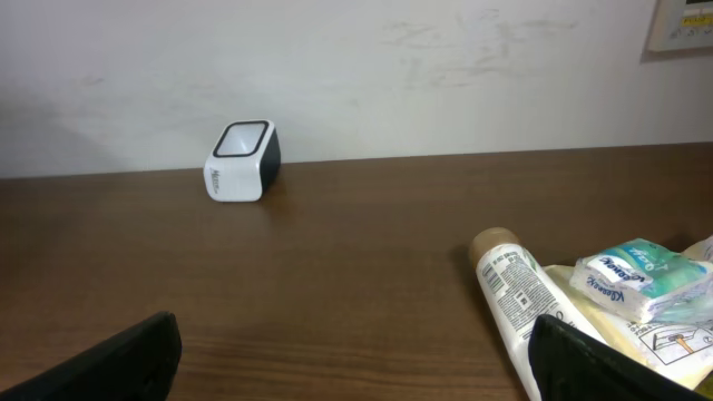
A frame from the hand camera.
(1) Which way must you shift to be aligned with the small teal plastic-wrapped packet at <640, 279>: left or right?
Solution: Right.
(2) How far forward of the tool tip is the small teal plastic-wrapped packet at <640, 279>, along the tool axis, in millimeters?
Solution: 118 millimeters.
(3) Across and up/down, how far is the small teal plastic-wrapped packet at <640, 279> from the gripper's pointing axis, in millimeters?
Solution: 184 millimeters to the right / 72 millimeters down.
